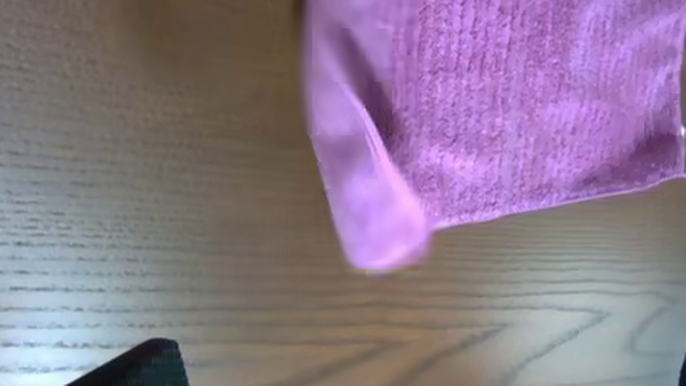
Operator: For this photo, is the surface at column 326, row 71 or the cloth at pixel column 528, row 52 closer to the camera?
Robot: the surface at column 326, row 71
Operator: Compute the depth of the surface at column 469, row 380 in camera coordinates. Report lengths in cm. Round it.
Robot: around 35 cm
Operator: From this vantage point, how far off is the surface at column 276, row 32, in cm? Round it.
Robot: around 22 cm
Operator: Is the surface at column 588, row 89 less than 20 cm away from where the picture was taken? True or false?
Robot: false
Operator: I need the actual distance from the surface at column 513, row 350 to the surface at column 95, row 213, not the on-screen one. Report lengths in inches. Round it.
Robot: around 10 in
